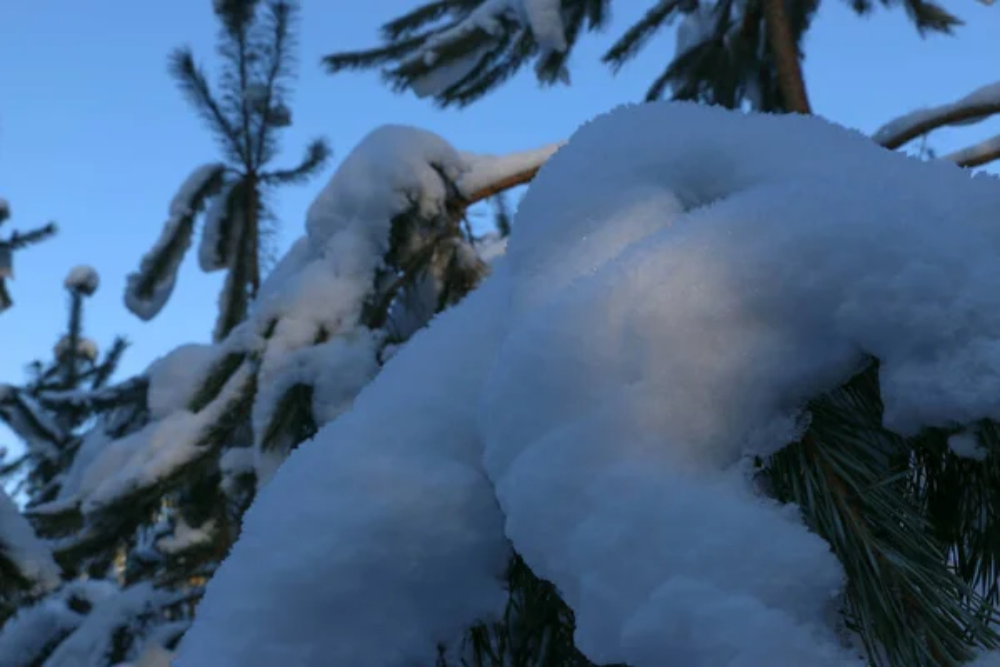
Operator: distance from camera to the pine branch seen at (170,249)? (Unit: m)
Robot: 2.09
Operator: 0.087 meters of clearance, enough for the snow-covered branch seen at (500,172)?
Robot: Yep
